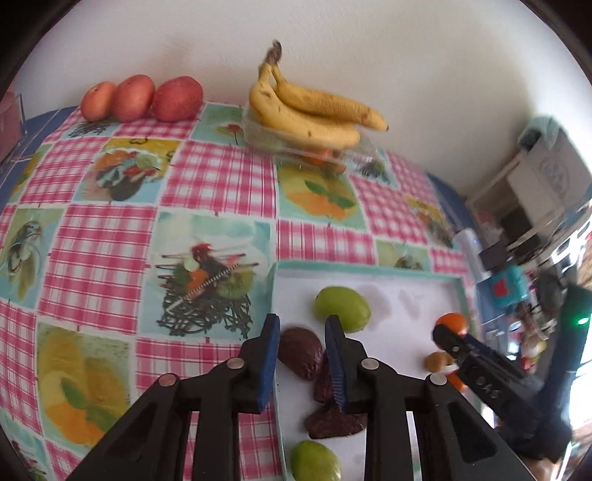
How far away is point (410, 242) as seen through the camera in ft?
0.998

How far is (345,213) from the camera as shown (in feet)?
0.909

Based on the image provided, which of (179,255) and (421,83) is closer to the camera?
(179,255)

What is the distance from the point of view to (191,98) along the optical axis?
0.232 m

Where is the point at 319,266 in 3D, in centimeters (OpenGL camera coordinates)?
(1.8, -0.5, -20.6)

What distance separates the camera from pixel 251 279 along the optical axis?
0.202 m

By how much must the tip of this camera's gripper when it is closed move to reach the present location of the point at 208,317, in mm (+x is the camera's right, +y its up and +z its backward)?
(-75, -12, -42)

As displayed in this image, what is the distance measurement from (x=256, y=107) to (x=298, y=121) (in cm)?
5.1

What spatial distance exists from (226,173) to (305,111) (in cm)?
13.9

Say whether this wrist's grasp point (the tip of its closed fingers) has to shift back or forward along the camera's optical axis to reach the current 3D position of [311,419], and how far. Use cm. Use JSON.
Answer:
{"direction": "forward", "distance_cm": 1.9}

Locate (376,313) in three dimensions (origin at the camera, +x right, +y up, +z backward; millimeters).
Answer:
(83, -57, -233)

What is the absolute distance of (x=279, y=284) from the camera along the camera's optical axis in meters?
0.206

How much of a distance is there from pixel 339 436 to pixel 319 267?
0.151 metres

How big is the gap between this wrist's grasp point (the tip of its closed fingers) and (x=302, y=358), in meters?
0.049

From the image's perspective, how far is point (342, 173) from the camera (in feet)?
1.021

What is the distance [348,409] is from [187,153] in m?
0.292

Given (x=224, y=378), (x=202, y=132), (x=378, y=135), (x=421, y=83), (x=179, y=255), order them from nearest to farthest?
(x=224, y=378) < (x=179, y=255) < (x=202, y=132) < (x=421, y=83) < (x=378, y=135)

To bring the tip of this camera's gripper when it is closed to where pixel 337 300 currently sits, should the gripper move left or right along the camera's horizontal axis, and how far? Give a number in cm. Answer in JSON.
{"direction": "right", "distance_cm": 3.2}

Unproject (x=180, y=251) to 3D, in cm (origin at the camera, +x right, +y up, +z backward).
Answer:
(-10.8, 0.8, -18.5)

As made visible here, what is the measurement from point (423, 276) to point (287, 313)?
0.605ft

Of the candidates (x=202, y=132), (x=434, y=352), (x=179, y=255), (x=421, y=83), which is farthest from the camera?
(x=421, y=83)

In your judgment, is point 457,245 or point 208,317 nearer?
point 208,317

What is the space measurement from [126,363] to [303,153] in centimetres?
29.0

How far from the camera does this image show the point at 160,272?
0.560 ft

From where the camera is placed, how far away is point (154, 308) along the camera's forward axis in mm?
157

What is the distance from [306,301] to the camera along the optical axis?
20.9 cm

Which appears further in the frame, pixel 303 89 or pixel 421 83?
pixel 421 83
